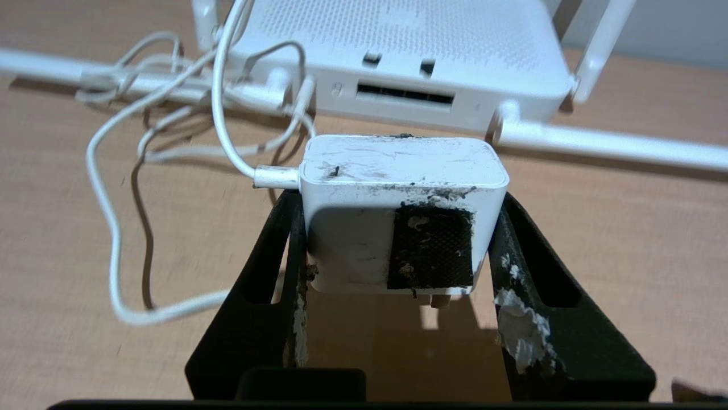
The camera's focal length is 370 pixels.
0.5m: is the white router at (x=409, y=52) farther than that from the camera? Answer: no
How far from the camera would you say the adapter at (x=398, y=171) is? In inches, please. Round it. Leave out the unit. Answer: 4
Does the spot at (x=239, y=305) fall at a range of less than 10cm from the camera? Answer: yes
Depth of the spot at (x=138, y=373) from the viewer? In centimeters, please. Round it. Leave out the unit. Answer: 15
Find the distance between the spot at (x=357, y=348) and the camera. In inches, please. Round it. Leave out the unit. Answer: 6
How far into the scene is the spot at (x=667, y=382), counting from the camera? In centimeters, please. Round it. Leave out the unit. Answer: 16
